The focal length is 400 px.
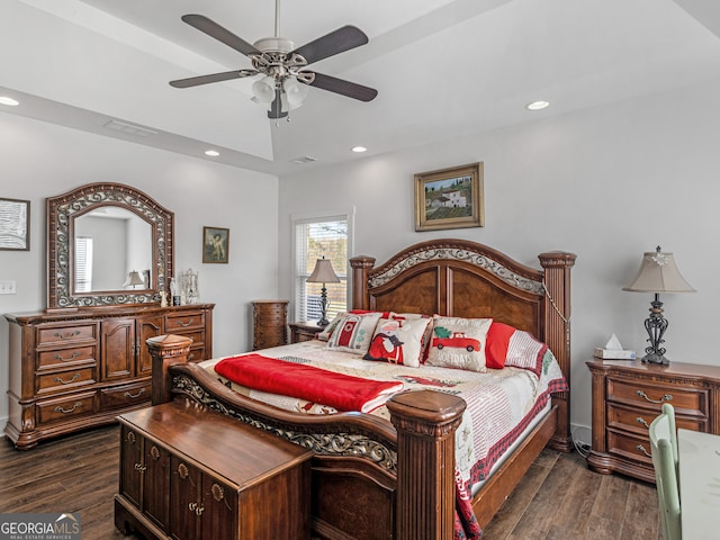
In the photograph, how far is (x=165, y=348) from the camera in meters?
2.54

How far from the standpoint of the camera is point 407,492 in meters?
1.37

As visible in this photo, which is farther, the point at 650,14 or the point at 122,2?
the point at 122,2

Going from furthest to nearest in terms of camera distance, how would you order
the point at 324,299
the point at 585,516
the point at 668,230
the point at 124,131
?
the point at 324,299, the point at 124,131, the point at 668,230, the point at 585,516

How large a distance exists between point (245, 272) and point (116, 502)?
324 centimetres

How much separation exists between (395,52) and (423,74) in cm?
29

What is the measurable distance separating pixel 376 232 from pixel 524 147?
5.71 ft

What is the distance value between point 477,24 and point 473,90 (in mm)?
472

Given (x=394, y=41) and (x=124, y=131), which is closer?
(x=394, y=41)

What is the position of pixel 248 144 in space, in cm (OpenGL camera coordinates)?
(-124, 139, -438)

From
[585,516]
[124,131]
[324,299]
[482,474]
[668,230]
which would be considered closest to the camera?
[482,474]

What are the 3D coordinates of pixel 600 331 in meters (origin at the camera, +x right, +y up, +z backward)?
(1.88, -0.48, -3.10)

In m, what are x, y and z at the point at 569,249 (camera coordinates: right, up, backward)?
(1.72, 0.17, -3.25)

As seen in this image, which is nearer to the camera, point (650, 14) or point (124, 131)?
point (650, 14)

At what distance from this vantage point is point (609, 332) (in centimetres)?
306

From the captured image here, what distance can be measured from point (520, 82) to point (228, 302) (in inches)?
155

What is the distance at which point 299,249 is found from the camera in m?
5.31

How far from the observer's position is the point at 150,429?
6.62 feet

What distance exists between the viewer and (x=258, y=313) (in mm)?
4910

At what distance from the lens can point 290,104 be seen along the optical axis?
8.21 ft

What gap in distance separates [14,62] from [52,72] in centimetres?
22

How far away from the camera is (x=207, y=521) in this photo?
5.35ft

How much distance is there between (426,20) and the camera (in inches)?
112
